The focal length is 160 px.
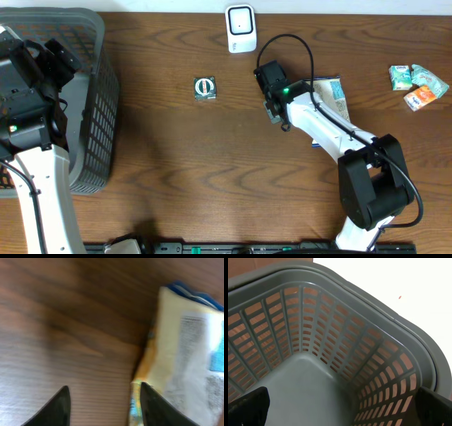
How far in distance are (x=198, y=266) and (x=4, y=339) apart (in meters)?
0.243

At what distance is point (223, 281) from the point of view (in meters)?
0.240

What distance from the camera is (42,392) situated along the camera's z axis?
5.47 inches

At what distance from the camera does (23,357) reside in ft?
0.420

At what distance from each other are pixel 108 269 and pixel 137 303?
0.159 ft

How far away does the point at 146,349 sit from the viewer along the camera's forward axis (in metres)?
0.183

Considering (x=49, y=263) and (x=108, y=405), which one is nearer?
(x=49, y=263)

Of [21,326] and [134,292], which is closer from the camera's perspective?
[21,326]

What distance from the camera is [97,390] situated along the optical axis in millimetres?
165

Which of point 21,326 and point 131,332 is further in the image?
point 131,332

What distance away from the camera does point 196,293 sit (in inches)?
8.54

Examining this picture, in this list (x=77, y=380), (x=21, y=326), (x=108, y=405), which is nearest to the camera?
(x=21, y=326)

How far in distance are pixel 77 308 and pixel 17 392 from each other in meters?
0.091

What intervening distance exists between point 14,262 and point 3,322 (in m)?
0.048

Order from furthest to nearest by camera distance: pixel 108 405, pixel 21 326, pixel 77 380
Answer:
pixel 108 405 → pixel 77 380 → pixel 21 326

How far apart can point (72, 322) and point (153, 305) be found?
3.87 inches

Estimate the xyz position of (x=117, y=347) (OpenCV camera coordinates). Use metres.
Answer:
(0.005, 0.005, 0.170)

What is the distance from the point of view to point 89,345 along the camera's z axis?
155 millimetres

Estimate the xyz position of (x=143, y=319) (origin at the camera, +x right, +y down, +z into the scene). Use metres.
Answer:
(0.036, -0.026, 0.181)

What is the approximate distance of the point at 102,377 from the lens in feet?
0.545

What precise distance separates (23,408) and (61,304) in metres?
0.099

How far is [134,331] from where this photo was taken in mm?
177

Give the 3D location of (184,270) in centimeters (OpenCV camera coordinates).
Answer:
(9.1, -9.0, 20.1)
